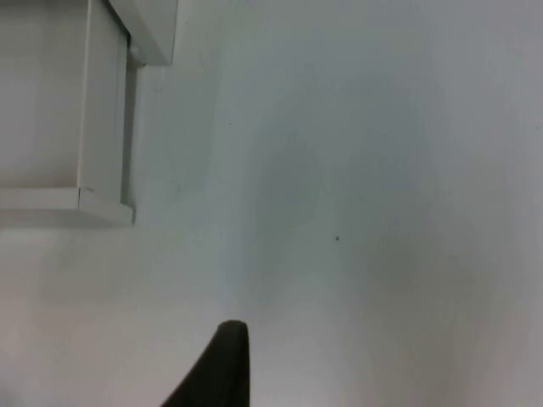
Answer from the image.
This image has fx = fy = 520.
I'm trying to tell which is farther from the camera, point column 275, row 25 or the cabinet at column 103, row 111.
point column 275, row 25
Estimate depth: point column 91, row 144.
29.5 centimeters
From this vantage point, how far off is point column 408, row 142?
34.7 centimeters
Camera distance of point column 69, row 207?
27.2 centimeters
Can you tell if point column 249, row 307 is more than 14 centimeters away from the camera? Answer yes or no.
yes
